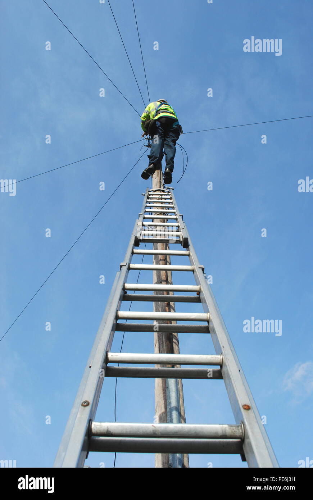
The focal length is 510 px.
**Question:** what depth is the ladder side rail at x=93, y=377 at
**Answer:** about 3011 millimetres

